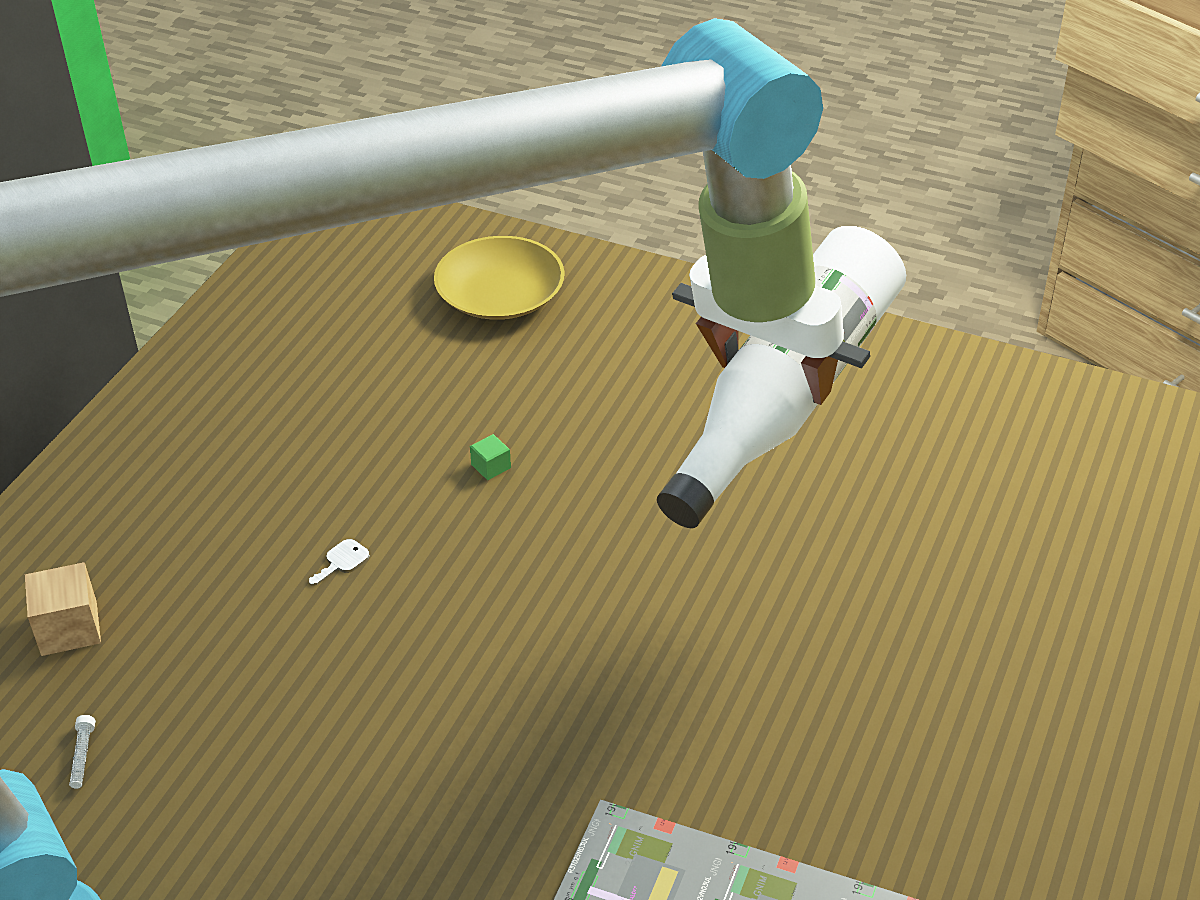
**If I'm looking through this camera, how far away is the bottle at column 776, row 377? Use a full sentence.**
The camera depth at the bottle at column 776, row 377 is 1.09 meters.

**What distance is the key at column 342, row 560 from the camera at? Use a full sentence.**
The key at column 342, row 560 sits 1.29 meters from the camera.

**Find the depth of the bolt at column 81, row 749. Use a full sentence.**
In camera coordinates, the bolt at column 81, row 749 has a depth of 1.16 meters.

